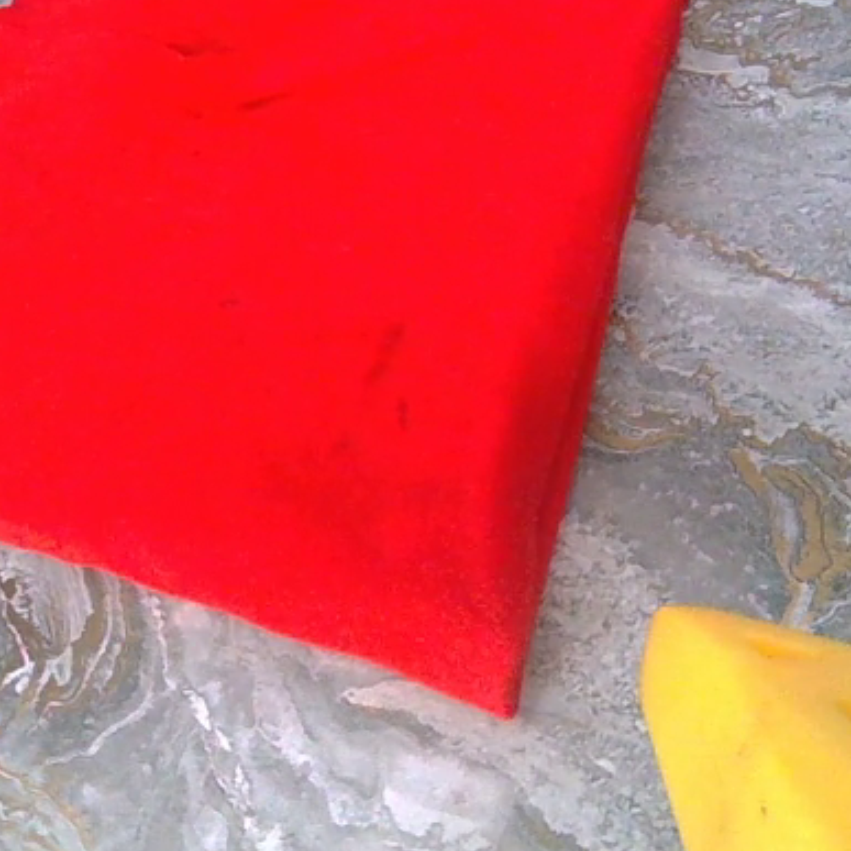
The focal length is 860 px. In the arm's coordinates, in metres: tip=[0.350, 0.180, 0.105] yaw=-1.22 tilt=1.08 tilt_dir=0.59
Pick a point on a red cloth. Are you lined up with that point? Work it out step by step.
Red cloth: pixel (216, 297)
Spot straight below the gripper: (503, 752)
Error right in the image ~ -0.059 m
Error up in the image ~ 0.114 m
Image right, in the arm's axes = (cos(yaw), sin(yaw)) = (cos(-1.22), sin(-1.22)) = (0.344, -0.939)
Image up, in the arm's axes = (-sin(yaw), cos(yaw)) = (0.939, 0.344)
Move = error right * image right + error up * image up = -0.059 * (0.344, -0.939) + 0.114 * (0.939, 0.344) = (0.087, 0.095) m
Target = tip + move = (0.350, 0.180) + (0.087, 0.095) = (0.437, 0.275) m
Distance to move = sqrt(0.087**2 + 0.095**2) = 0.129 m
Lined up (within 0.02 m)? 0.129 >= 0.02, so no
